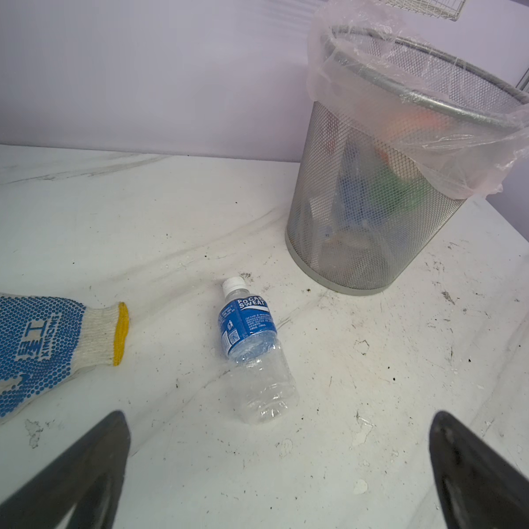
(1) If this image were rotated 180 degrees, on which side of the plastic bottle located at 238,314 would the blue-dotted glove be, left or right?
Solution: right
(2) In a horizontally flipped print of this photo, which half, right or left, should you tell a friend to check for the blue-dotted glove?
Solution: right
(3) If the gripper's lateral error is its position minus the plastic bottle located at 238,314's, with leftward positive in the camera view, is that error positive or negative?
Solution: negative
